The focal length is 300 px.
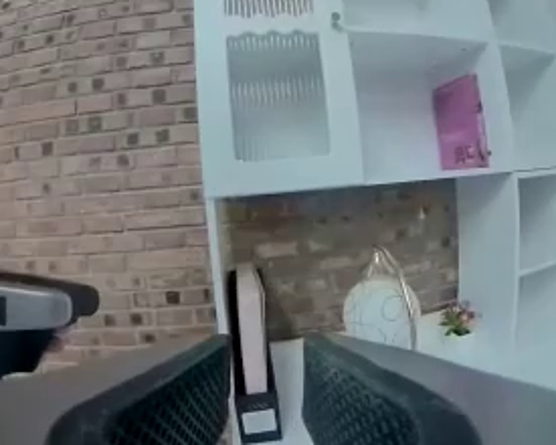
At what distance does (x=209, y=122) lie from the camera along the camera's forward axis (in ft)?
1.71

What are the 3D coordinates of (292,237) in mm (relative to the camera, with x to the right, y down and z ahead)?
(41, 45, 896)

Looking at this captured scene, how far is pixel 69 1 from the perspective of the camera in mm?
712

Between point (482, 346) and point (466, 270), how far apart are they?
0.23 m

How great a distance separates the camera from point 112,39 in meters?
0.76

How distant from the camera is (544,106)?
2.265 feet

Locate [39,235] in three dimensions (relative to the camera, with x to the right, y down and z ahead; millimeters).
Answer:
(-725, 58, 791)

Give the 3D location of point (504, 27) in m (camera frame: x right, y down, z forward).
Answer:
(0.748, -0.609, 0.736)

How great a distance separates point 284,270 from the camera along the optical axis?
0.90m

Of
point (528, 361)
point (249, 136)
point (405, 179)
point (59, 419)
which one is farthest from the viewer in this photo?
point (528, 361)

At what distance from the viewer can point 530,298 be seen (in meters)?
0.81

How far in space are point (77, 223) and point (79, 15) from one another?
665 mm

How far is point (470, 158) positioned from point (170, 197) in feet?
2.70

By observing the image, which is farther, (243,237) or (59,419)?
(243,237)

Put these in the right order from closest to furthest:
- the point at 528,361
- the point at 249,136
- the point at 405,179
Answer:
1. the point at 249,136
2. the point at 405,179
3. the point at 528,361

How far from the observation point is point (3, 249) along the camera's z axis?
0.78m

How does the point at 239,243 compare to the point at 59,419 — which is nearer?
the point at 59,419

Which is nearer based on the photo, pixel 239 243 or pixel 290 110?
pixel 290 110

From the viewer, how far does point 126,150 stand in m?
0.80

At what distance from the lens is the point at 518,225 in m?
0.64

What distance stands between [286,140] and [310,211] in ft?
1.24

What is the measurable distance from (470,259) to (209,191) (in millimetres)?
763

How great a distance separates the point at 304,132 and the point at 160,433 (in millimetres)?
533
